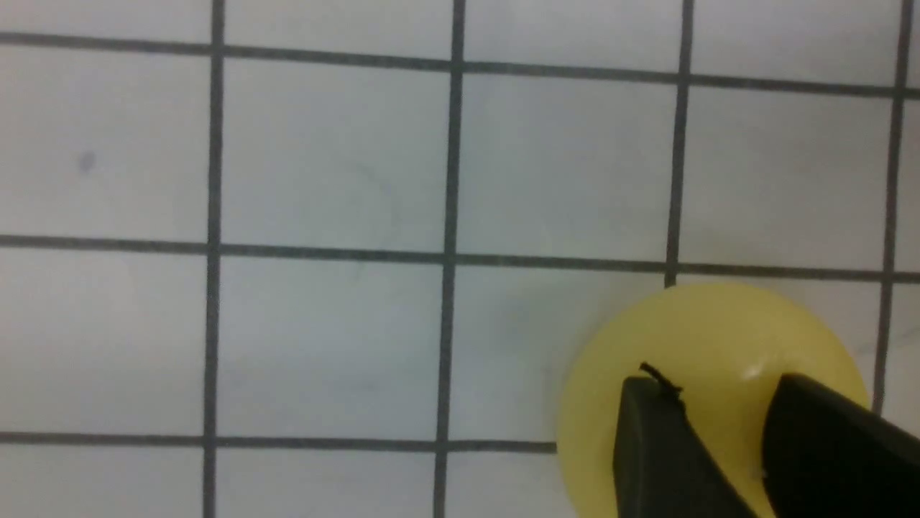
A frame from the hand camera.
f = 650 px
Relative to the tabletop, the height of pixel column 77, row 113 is 0.000 m.
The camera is 0.132 m above the tabletop.
